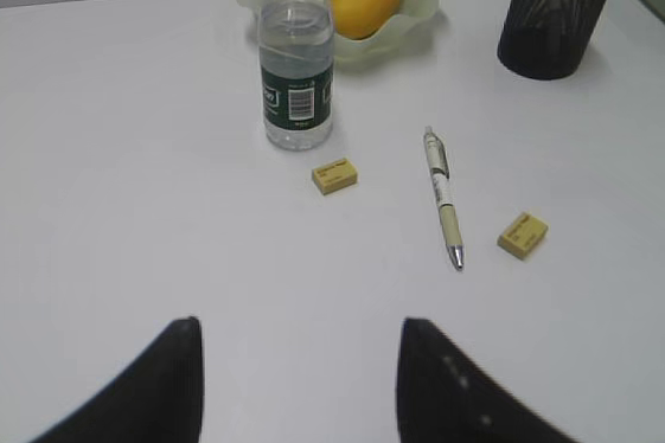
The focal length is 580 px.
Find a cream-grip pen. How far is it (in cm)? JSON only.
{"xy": [434, 147], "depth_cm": 48.7}
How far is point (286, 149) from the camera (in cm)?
50.3
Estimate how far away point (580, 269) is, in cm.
41.2
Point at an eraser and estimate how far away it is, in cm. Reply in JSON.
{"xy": [520, 237], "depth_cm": 41.9}
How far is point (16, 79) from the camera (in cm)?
58.3
